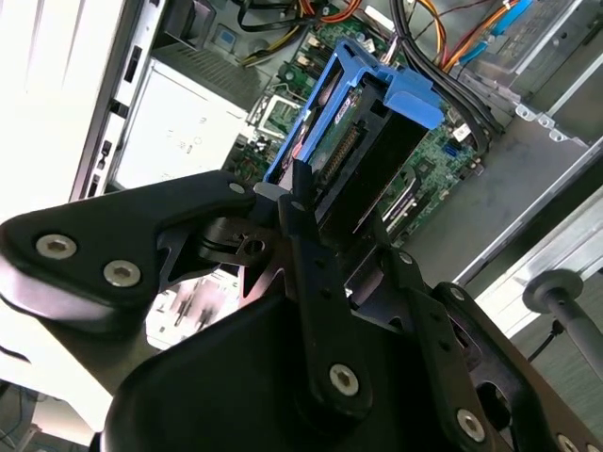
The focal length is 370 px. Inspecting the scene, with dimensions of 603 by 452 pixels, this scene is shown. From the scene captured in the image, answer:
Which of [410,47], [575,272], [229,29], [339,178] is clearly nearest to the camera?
[339,178]

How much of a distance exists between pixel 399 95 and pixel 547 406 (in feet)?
0.295

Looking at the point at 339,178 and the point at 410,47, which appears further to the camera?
the point at 410,47

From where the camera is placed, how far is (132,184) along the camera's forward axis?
1.055 ft

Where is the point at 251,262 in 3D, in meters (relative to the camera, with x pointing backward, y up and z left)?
(-0.112, -0.011, 0.015)

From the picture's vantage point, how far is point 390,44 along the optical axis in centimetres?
34.0

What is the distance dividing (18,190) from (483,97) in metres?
0.611

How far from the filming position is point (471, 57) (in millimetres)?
336

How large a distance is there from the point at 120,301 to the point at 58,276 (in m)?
0.011

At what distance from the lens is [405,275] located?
0.376ft

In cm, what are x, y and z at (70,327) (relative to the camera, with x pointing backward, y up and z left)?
(-6.5, -1.8, 4.1)

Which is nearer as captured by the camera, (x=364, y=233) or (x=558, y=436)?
(x=558, y=436)

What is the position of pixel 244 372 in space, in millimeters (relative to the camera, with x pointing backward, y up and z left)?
(-65, -26, 10)

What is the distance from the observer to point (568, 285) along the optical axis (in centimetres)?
53.4

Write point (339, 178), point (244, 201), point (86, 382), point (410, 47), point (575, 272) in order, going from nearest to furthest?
point (86, 382) → point (244, 201) → point (339, 178) → point (410, 47) → point (575, 272)

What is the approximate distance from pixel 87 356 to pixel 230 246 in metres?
0.050

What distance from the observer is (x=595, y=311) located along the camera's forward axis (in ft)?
5.474

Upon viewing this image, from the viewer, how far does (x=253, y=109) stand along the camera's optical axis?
1.280 ft

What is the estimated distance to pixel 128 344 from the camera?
0.068 meters

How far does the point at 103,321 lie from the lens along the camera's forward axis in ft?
0.210

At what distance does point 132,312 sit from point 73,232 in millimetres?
20

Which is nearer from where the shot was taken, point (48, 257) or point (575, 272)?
point (48, 257)
